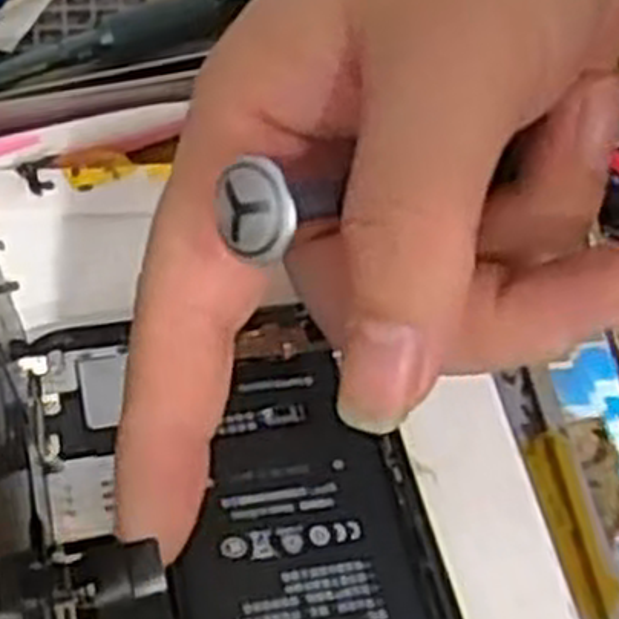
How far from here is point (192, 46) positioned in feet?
1.05

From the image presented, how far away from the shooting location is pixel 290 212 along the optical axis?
7.43 inches

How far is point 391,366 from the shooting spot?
202mm

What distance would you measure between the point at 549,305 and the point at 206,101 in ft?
0.24

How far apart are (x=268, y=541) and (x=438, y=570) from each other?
0.106 feet

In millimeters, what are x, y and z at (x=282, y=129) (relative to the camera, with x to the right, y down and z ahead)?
(-5, -33, 215)

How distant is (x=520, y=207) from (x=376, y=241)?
0.04 m

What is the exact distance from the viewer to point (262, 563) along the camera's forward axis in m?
0.22

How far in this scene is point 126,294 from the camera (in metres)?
0.26

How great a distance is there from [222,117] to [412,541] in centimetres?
8.8

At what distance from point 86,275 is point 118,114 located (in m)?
0.05

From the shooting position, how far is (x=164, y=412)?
0.21 m

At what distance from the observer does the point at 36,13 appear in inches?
12.54

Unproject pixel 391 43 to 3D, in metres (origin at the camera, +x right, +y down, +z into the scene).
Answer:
(0.014, -0.044, 0.194)

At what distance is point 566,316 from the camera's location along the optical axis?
0.686 feet

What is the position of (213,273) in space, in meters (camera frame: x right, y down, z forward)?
(-0.017, -0.007, 0.212)

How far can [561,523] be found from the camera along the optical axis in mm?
249
